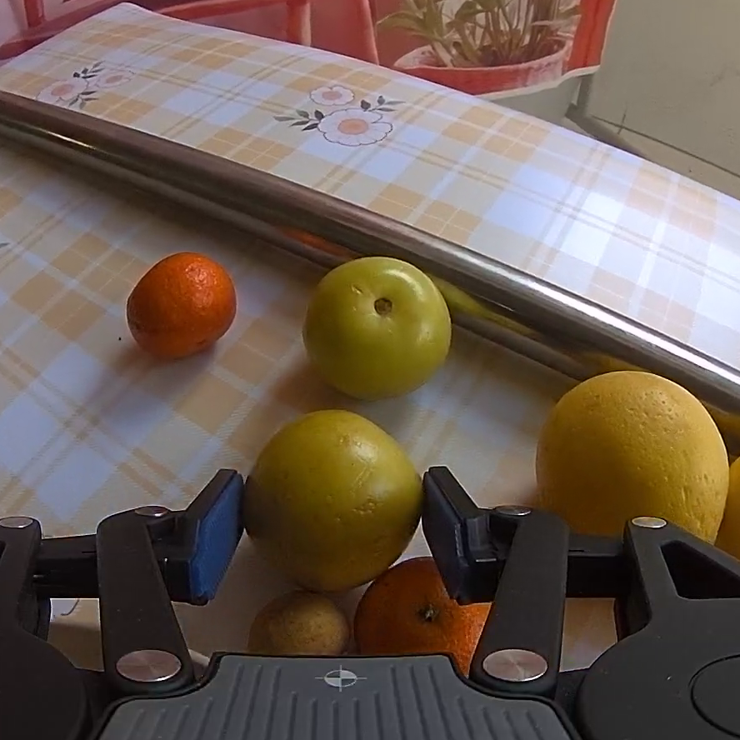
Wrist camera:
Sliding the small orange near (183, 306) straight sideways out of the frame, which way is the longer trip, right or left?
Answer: Right
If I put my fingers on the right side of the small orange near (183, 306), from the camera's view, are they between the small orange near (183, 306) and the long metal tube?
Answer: Yes
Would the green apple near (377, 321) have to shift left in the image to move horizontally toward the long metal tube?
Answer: No
